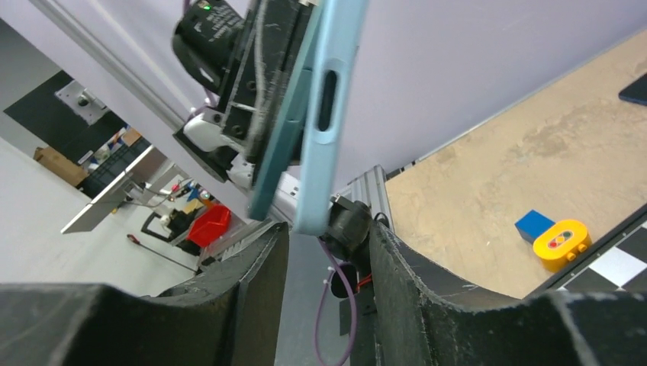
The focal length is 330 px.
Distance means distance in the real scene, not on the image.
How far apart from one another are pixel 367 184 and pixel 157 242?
2.593m

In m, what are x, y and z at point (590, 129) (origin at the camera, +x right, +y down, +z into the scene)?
(0.407, -0.091, 0.511)

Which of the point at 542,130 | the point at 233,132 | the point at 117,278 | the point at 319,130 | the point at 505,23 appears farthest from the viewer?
the point at 117,278

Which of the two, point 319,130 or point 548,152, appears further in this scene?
point 548,152

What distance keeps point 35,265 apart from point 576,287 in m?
2.784

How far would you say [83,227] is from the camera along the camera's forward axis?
3.680 feet

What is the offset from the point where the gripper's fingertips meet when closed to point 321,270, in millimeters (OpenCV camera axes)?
(-15, 146, 542)

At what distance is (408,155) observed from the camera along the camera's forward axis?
814 millimetres

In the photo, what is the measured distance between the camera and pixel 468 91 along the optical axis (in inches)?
28.12

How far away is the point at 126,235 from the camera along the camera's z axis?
2655 mm

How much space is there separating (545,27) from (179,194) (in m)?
1.512

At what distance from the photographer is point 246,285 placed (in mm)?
78

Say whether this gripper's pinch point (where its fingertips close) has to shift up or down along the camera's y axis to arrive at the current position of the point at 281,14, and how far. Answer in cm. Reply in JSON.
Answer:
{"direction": "up", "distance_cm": 13.1}

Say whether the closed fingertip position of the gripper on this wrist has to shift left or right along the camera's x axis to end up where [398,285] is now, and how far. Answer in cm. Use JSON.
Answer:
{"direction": "right", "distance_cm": 1.9}

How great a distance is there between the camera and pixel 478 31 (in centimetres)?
64.5

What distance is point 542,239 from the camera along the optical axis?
16.01 inches

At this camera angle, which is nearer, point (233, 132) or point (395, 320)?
point (395, 320)

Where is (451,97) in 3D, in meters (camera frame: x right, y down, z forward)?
(0.267, -0.197, 0.725)

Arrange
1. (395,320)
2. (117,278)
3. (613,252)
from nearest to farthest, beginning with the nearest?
1. (395,320)
2. (613,252)
3. (117,278)

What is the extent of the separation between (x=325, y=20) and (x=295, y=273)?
0.690m

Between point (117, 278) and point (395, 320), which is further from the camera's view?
point (117, 278)

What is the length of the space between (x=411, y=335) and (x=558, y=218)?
0.478 meters

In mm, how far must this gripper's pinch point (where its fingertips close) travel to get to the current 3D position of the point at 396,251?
50

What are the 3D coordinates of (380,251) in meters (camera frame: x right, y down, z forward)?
(0.017, 0.021, 0.112)

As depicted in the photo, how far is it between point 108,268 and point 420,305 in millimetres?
2923

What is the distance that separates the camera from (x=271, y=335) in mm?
104

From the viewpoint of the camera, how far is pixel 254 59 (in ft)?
0.690
